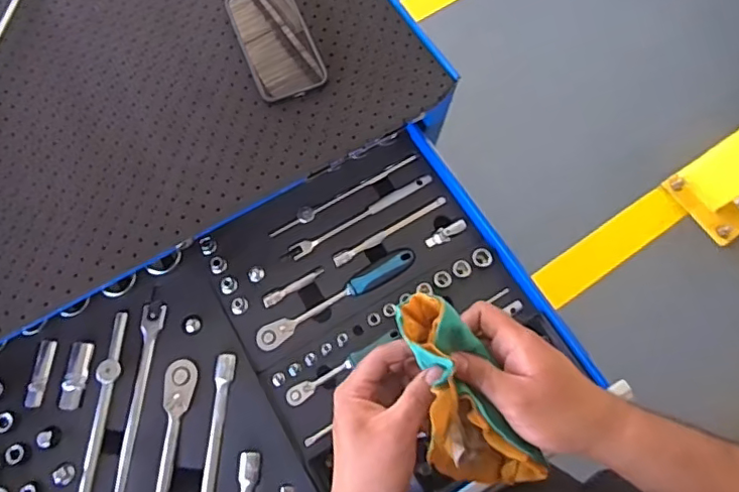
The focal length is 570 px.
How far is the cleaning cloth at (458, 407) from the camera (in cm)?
43.0
